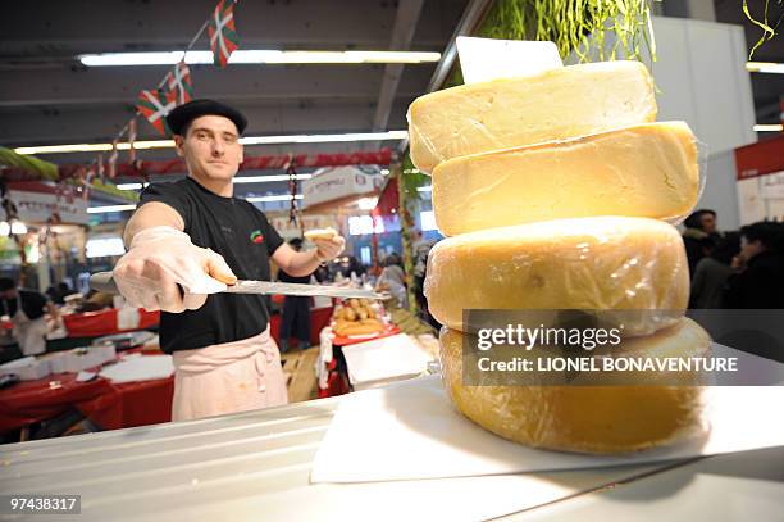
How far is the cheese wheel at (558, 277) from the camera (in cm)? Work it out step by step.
Endpoints: (426, 270), (688, 278)
Physical size ≈ 37.9 cm
Size in the image = √((688 - 426)² + (278 - 270)²) = 262 px
Focal length ≈ 370 px
Depth = focal length × physical size / size in the image = 370 × 37.9 / 262 = 53.5 cm
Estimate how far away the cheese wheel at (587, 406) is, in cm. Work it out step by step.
Endpoints: (440, 362), (697, 422)
Physical size ≈ 38.7 cm
Size in the image = √((697 - 440)² + (422 - 362)²) = 264 px
Depth = focal length × physical size / size in the image = 370 × 38.7 / 264 = 54.2 cm
